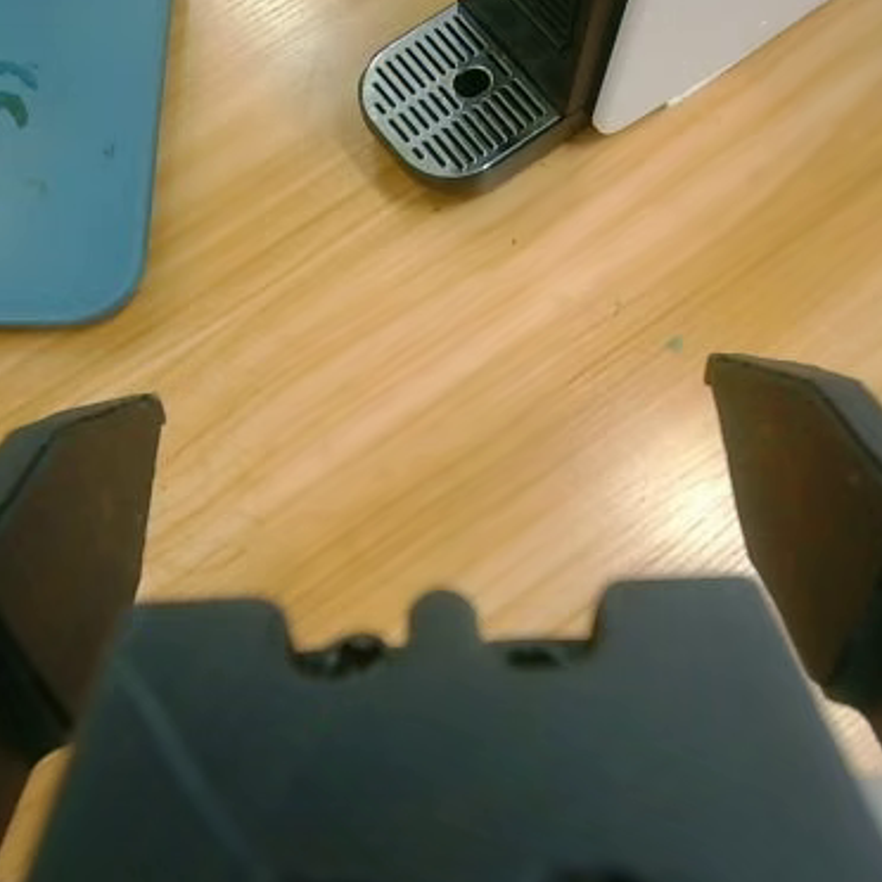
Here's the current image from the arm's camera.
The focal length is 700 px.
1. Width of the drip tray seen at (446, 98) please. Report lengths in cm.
8.7
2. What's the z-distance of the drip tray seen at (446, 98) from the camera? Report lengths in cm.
33.9
